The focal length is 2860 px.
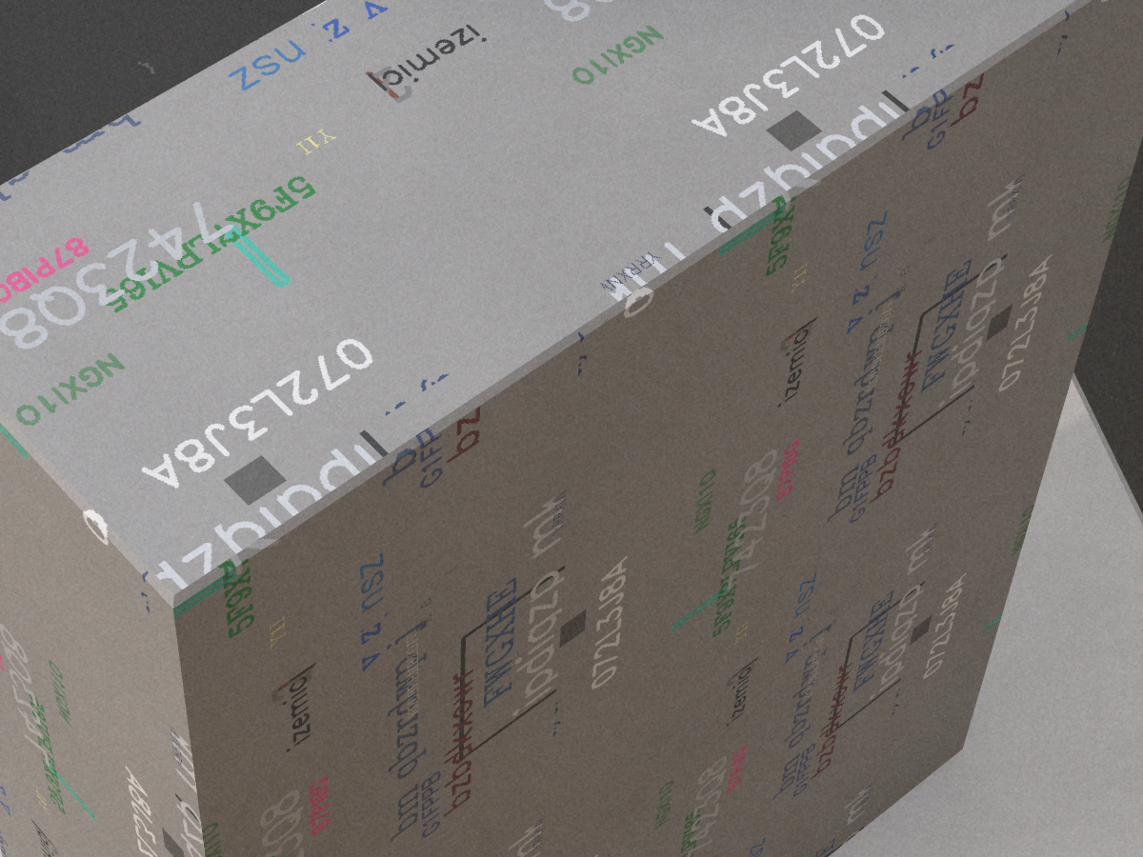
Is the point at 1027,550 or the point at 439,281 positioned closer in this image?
the point at 439,281

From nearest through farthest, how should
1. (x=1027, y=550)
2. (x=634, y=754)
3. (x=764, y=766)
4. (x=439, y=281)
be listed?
(x=439, y=281) < (x=634, y=754) < (x=764, y=766) < (x=1027, y=550)

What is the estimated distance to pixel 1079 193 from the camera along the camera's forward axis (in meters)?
0.38

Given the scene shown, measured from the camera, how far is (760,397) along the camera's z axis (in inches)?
13.95

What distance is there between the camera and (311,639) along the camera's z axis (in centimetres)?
31.4

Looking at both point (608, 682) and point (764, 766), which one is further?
point (764, 766)

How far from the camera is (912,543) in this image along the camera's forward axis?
42.7cm

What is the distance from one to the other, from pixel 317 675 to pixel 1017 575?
0.25 m

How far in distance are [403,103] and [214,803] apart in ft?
0.27

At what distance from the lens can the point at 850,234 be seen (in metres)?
0.34

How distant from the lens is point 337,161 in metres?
0.32

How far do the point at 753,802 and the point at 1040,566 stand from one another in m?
0.11

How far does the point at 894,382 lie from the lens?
38.1 cm

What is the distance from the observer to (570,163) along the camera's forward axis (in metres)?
0.33

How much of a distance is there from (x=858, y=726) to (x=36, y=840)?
13.9 centimetres

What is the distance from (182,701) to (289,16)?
1.105ft

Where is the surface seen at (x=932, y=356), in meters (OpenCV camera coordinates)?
(0.048, -0.010, 0.384)

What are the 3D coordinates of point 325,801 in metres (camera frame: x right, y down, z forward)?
(-0.029, 0.045, 0.343)

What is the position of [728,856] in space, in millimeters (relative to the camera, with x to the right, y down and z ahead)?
(25, 69, 462)

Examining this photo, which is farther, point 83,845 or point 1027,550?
point 1027,550

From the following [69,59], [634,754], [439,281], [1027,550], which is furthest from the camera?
[69,59]

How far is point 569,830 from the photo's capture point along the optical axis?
40.5cm

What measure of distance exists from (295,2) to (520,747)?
0.940 ft
